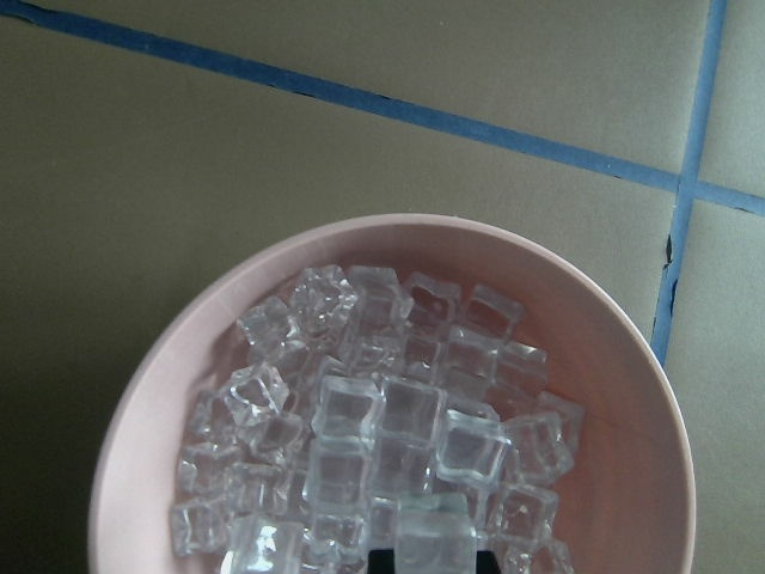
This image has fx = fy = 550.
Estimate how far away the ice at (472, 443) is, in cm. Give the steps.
Physical span ≈ 2.6 cm
Opposite edges: (463, 482), (479, 417)
Span in the image = √((479 − 463)² + (482 − 417)²) = 67 px
Distance from the camera = focal length × physical span ÷ span in the image = 550 × 2.6 ÷ 67 = 21.3 cm
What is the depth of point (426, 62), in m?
0.28
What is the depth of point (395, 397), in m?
0.22
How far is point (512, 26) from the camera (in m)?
0.29
